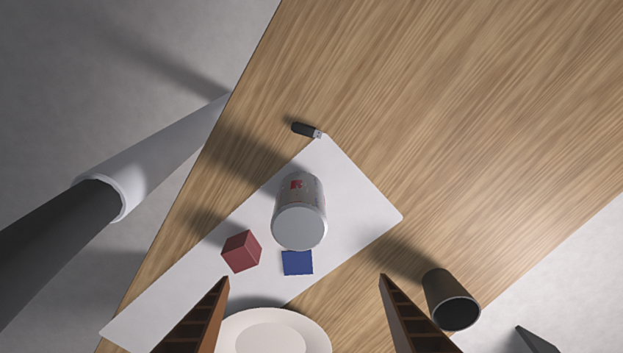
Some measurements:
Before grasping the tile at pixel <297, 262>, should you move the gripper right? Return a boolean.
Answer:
false
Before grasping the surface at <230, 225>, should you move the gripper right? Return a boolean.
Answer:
false
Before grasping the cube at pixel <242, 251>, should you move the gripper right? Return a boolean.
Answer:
false
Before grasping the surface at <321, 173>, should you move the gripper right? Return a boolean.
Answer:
true
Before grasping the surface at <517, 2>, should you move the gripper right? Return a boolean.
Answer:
true
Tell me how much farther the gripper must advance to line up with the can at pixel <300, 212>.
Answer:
8 inches ahead.
